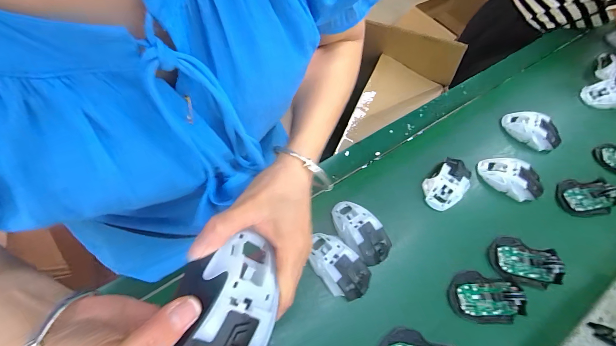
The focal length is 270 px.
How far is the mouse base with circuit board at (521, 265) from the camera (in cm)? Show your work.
Edges: (487, 250), (564, 274)
Real size: about 13.6 cm
Size in the image = sqrt((564 - 487)^2 + (274 - 250)^2) = 81 px
Depth = focal length * real size / size in the image = 270 * 13.6 / 81 = 45.3 cm
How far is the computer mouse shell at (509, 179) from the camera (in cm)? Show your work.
Edges: (479, 161), (541, 195)
Real size: about 13.6 cm
Size in the image = sqrt((541 - 479)^2 + (195 - 161)^2) = 71 px
Depth = focal length * real size / size in the image = 270 * 13.6 / 71 = 51.7 cm
